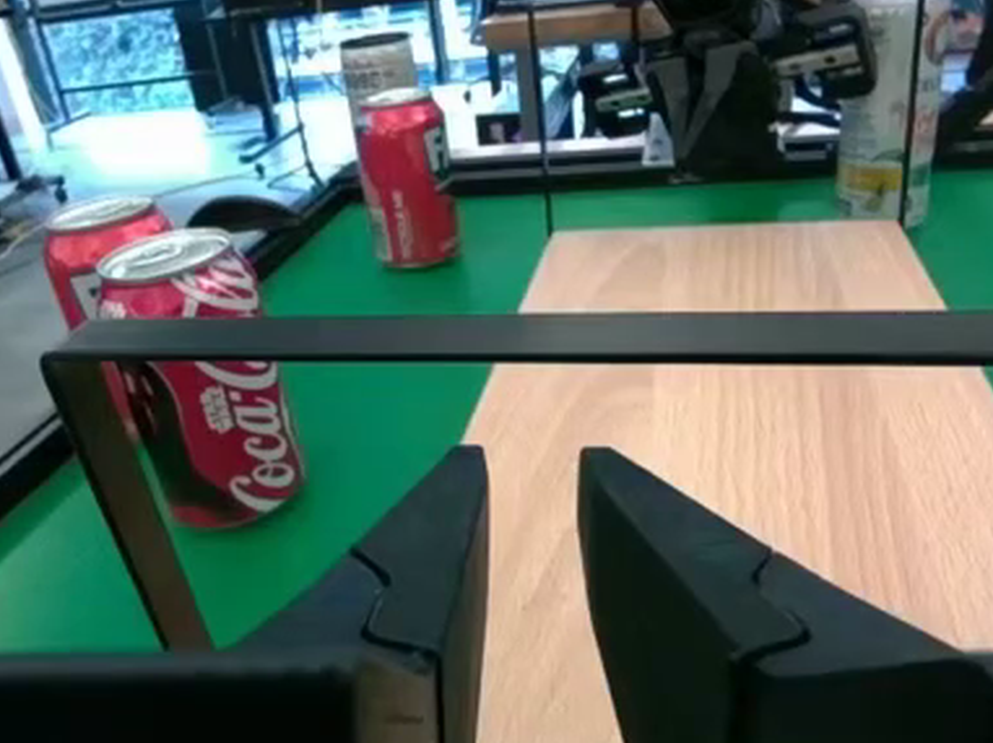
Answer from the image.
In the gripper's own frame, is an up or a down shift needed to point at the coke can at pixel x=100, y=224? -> Down.
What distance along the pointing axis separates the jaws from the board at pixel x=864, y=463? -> 15.2cm.
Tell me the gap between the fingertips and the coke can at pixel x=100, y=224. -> 35.4cm.
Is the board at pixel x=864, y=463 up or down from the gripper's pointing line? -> Down.
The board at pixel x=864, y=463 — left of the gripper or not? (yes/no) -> No.
